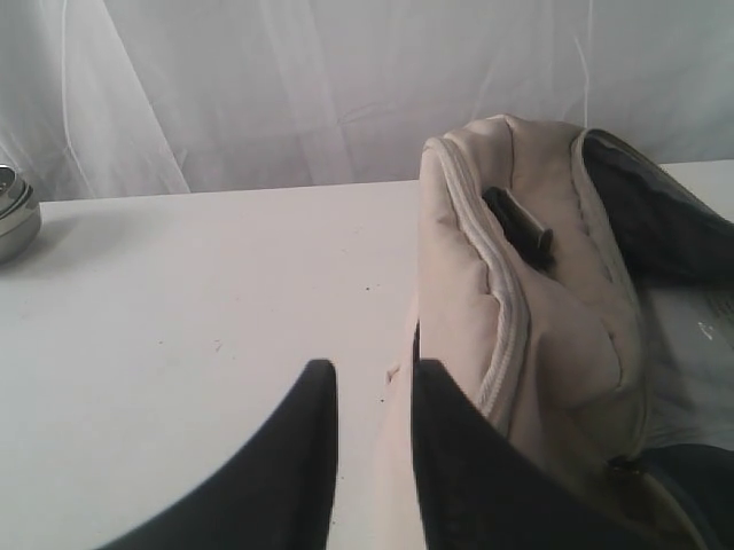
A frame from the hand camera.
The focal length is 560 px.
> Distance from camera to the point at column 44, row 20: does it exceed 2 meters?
no
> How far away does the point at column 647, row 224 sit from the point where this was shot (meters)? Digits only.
0.35
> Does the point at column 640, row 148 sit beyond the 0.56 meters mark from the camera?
yes
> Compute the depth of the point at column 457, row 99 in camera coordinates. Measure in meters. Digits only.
0.71
